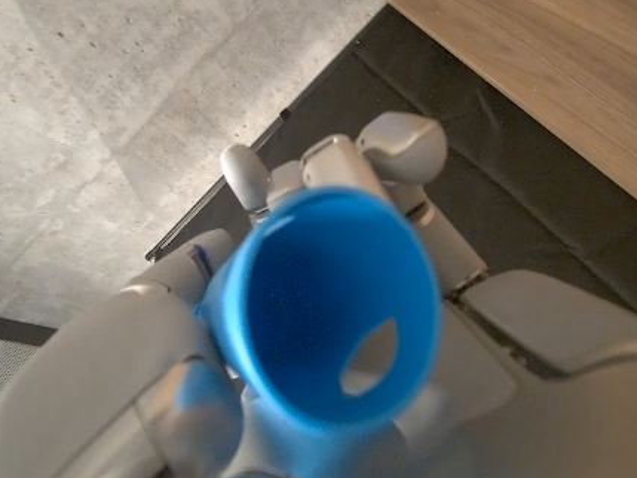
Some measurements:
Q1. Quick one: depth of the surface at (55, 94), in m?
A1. 0.735 m.

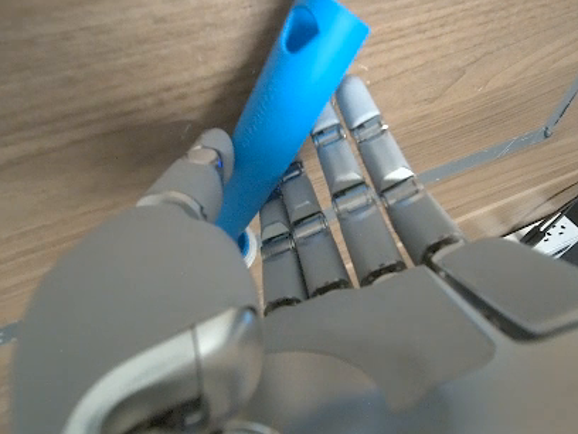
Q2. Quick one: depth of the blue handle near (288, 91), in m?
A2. 0.109 m.

